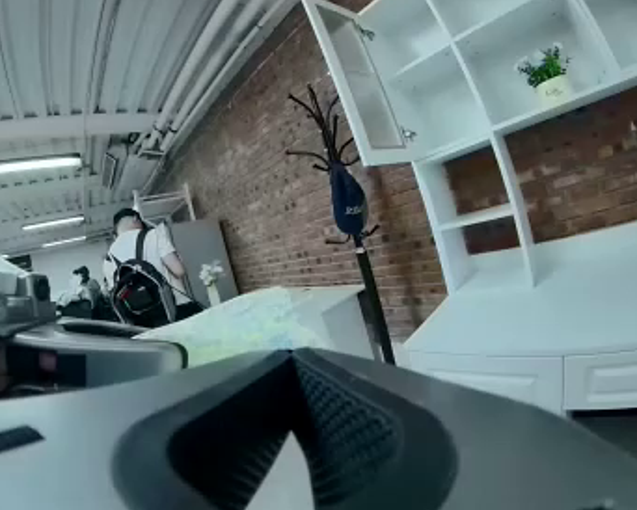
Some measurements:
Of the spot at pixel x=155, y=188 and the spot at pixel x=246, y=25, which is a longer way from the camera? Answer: The spot at pixel x=155, y=188, it's more distant.
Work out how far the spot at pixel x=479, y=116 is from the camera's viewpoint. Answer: Roughly 0.94 meters.
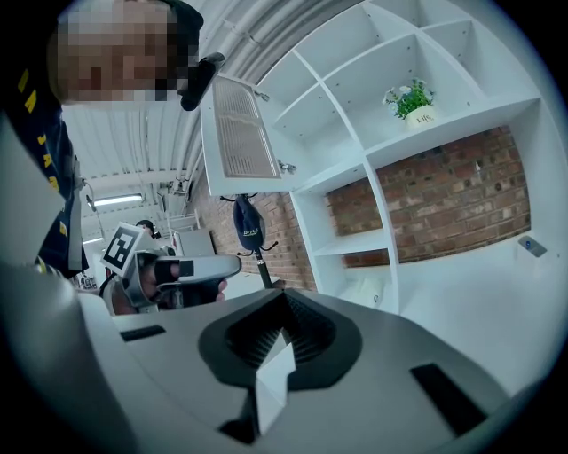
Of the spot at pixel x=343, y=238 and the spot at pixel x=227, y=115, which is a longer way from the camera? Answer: The spot at pixel x=343, y=238, it's more distant.
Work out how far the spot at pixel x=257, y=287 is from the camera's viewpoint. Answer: Roughly 1.00 meters.
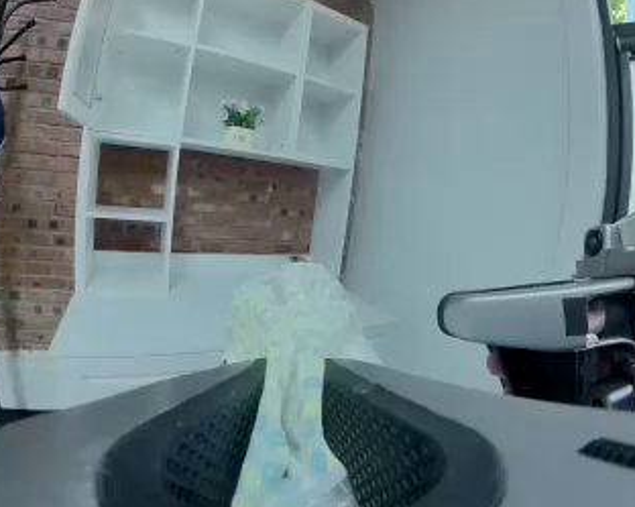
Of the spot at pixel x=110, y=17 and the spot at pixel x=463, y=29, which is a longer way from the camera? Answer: The spot at pixel x=463, y=29, it's more distant.
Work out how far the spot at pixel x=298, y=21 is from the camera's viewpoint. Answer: Roughly 1.05 meters.
